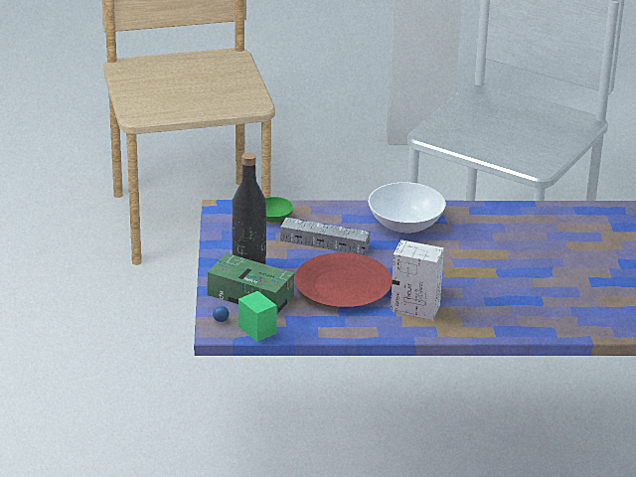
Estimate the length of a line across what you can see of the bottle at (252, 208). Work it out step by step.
Real span: about 7.4 cm
Edge pixels: (232, 208), (265, 208)
Span in the image = 265 - 232 = 33 px
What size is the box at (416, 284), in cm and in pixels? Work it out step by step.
Real span: about 16.4 cm
Edge pixels: (414, 316), (419, 244)
Span in the image = sqrt((419 - 414)^2 + (316 - 244)^2) = 72 px
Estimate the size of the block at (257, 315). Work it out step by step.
Real span: about 10.8 cm
Edge pixels: (257, 291), (257, 341)
Span in the image = 341 - 291 = 50 px
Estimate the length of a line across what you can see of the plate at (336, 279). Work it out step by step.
Real span: about 21.6 cm
Edge pixels: (295, 279), (392, 279)
Span in the image = 392 - 295 = 97 px
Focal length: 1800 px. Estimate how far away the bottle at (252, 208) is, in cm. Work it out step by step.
Depth = focal length * real span / span in the image = 1800 * 7.4 / 33 = 403.6 cm
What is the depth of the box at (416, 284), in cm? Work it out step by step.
Depth = focal length * real span / span in the image = 1800 * 16.4 / 72 = 410.0 cm
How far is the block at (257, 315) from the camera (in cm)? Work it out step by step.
Depth = focal length * real span / span in the image = 1800 * 10.8 / 50 = 388.8 cm
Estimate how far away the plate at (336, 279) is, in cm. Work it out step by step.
Depth = focal length * real span / span in the image = 1800 * 21.6 / 97 = 400.8 cm
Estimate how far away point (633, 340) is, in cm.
388.5
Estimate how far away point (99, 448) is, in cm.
448.8
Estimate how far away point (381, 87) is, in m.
6.135
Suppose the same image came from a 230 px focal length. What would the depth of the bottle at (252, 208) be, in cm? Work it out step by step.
Depth = focal length * real span / span in the image = 230 * 7.4 / 33 = 51.6 cm
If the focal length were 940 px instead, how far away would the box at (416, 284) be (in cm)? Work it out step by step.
Depth = focal length * real span / span in the image = 940 * 16.4 / 72 = 214.1 cm
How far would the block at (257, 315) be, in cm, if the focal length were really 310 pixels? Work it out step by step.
Depth = focal length * real span / span in the image = 310 * 10.8 / 50 = 67.0 cm
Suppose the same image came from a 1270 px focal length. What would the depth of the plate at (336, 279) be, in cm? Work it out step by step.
Depth = focal length * real span / span in the image = 1270 * 21.6 / 97 = 282.8 cm
